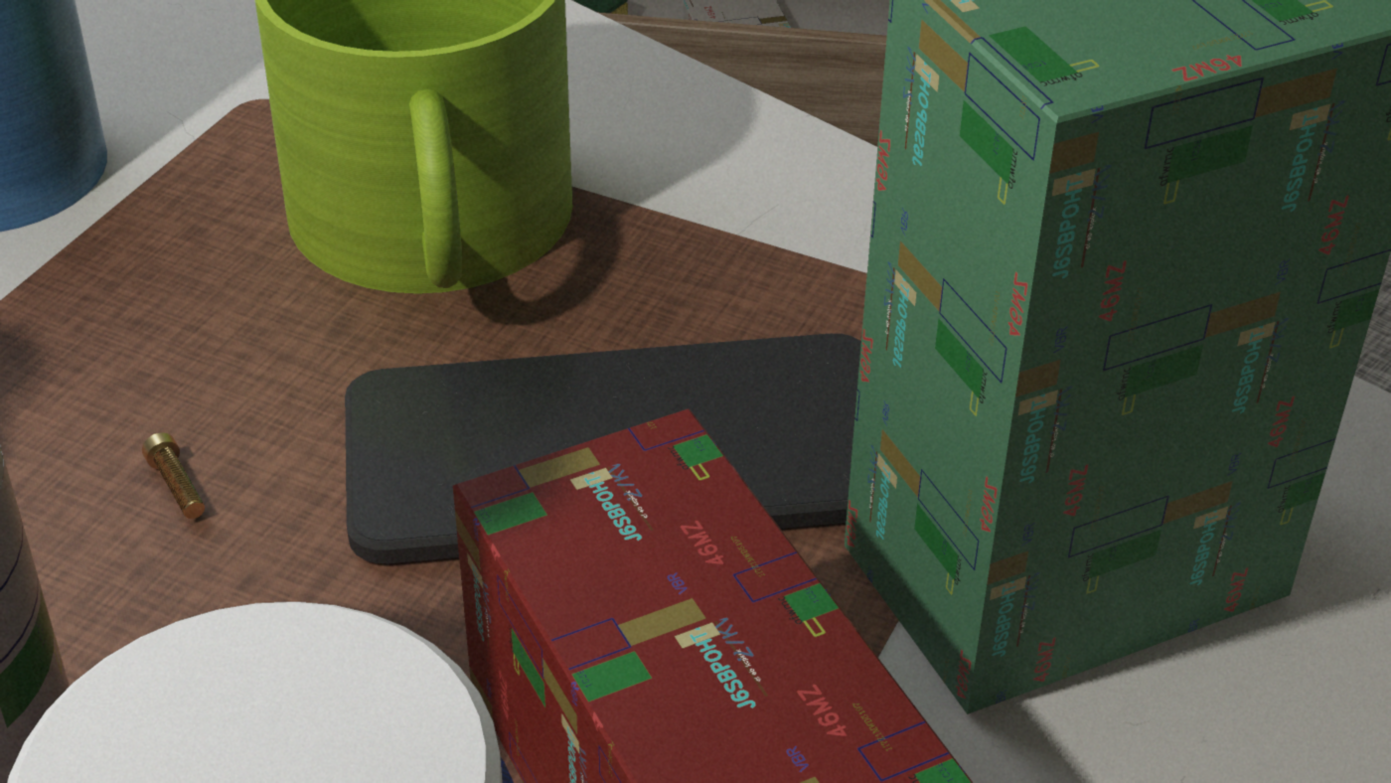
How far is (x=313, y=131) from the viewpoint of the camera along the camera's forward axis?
1.924ft

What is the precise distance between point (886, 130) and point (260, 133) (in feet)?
0.989

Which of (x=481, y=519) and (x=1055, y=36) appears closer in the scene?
(x=1055, y=36)

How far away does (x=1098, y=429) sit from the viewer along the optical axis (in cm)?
44.3

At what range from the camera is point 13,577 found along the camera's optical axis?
0.390 meters

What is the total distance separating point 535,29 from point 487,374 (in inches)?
3.92

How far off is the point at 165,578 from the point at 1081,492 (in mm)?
235

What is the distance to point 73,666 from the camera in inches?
19.67

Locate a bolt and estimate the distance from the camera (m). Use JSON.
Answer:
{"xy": [173, 472], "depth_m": 0.543}

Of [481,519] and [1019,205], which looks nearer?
[1019,205]

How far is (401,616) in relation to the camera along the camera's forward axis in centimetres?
51.4

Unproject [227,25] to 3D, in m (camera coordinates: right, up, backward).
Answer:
(-0.170, 0.133, -0.733)

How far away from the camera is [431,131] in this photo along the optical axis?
0.553 metres

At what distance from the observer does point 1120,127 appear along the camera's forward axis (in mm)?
388

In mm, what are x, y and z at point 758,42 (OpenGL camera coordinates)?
(44, 245, -1422)

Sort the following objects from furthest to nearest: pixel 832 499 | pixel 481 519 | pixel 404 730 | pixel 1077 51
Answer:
pixel 832 499 > pixel 481 519 > pixel 1077 51 > pixel 404 730

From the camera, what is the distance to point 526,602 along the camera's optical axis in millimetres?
423

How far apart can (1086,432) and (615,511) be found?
10.4cm
